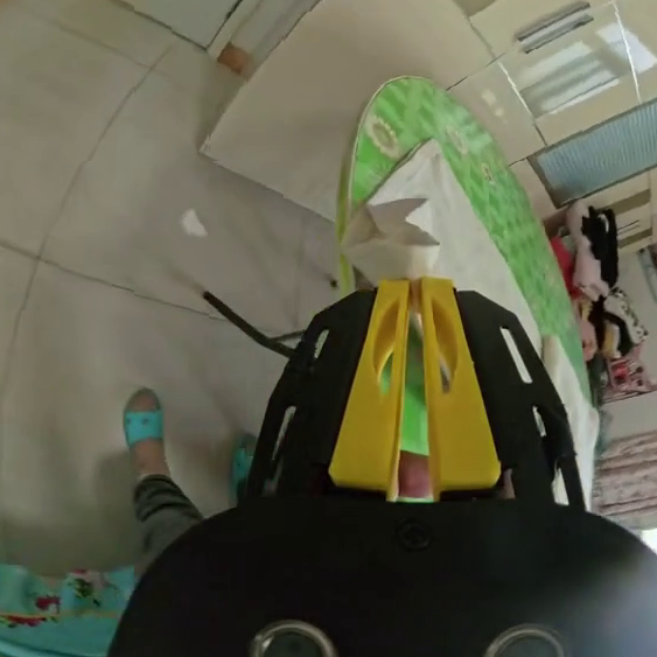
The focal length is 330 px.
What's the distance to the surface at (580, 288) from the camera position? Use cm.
135.4 cm.
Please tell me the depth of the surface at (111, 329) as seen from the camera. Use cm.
82.9 cm.
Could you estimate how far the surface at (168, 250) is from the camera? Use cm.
97.9 cm.
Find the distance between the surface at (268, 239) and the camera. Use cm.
124.4 cm.
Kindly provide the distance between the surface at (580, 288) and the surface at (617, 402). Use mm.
1185 mm.
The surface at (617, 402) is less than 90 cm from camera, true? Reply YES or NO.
NO.
